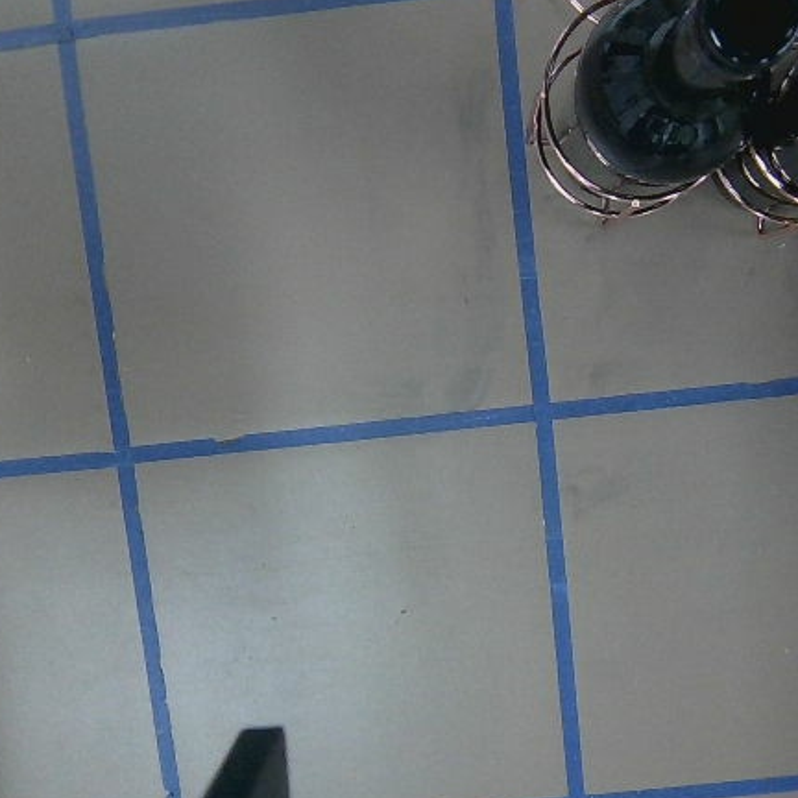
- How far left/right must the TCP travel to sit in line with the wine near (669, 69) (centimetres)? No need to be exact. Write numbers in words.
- Right: five centimetres.
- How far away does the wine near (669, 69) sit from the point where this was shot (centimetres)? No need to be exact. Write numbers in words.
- Twenty-eight centimetres.
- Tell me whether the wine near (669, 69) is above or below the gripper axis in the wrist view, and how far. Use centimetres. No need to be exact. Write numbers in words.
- Up: sixteen centimetres.
